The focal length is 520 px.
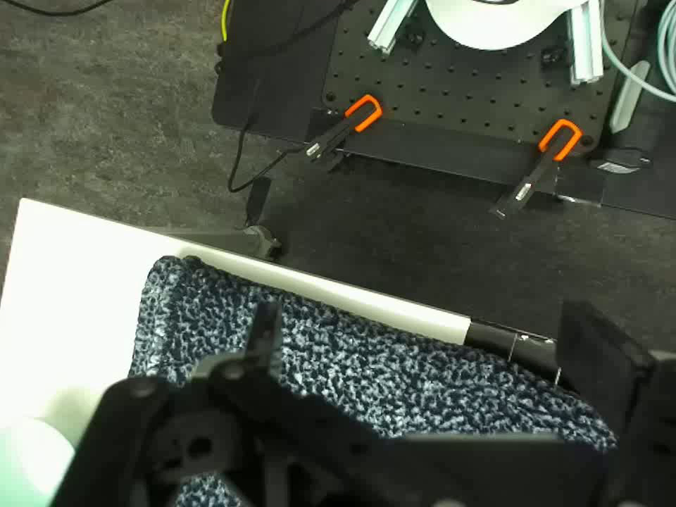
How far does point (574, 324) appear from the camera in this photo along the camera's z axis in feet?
0.49

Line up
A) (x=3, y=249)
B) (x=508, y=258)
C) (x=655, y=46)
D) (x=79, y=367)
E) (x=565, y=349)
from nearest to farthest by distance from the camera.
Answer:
(x=565, y=349), (x=655, y=46), (x=79, y=367), (x=508, y=258), (x=3, y=249)

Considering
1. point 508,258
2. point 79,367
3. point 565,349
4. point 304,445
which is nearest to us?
point 304,445

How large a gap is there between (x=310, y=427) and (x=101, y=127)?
178.0 centimetres

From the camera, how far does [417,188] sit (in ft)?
4.67

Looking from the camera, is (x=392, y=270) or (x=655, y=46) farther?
(x=392, y=270)

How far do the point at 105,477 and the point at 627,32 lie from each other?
600 millimetres

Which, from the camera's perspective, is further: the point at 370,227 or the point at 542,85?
the point at 370,227

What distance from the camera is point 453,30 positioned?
54.6cm

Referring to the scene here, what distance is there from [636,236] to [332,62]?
1.04 metres

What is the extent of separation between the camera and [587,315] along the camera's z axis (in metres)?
0.14

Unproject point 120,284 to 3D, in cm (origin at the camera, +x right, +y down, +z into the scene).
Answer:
(-28.6, 4.1, 66.6)

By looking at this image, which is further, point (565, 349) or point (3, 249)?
point (3, 249)

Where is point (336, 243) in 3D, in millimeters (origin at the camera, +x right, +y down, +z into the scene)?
(-4, -29, 1475)

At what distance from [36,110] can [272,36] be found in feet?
4.62

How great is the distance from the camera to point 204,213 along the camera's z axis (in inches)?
62.17

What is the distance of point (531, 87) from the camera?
560 mm

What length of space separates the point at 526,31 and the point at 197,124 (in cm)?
122.9

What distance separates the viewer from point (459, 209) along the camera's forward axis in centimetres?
140.1

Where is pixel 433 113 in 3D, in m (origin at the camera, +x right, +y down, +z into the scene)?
(0.108, -0.158, 0.590)

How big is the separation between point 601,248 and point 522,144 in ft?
2.94

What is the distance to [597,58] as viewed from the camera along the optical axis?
51.5cm

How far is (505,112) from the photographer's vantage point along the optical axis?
22.44 inches
